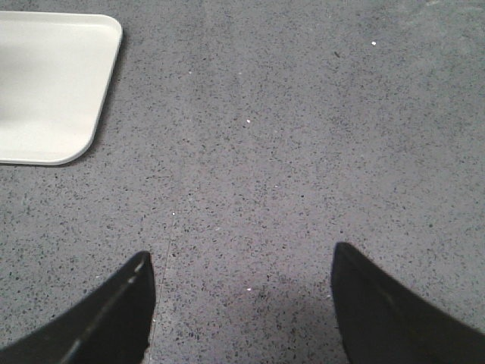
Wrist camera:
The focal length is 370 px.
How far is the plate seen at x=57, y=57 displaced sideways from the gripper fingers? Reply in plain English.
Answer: It comes to 22.1 cm left.
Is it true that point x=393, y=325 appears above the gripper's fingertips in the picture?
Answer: No.
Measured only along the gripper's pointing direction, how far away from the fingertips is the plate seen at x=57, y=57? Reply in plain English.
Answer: It's 36.4 cm.
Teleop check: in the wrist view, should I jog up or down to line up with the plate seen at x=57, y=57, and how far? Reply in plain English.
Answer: Should be 4.3 cm up.
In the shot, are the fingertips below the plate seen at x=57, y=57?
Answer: Yes.
